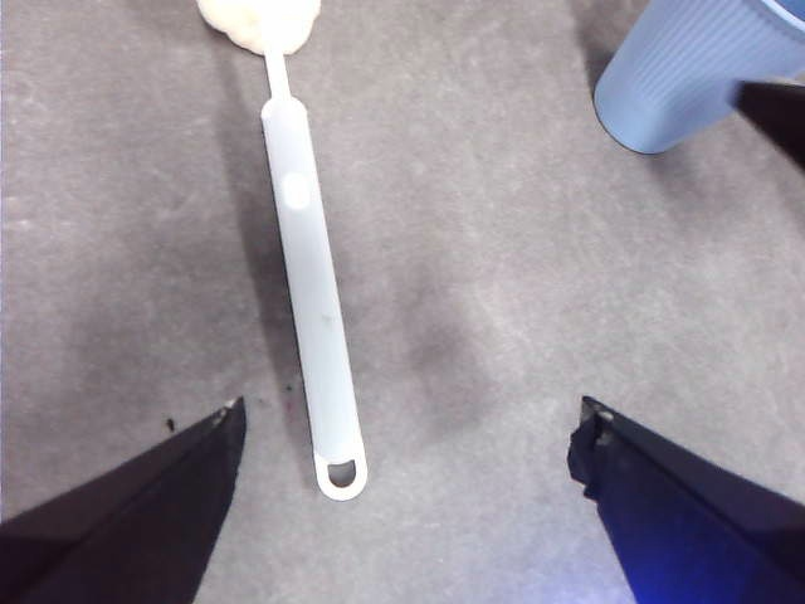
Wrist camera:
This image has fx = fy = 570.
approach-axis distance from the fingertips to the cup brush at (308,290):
106 millimeters
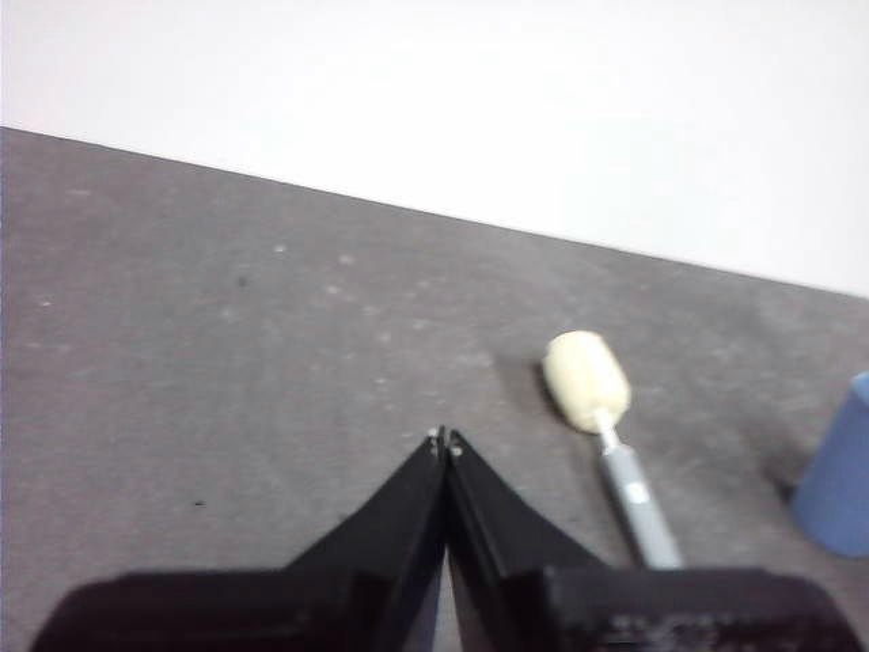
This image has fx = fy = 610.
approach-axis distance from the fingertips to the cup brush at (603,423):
280 millimeters
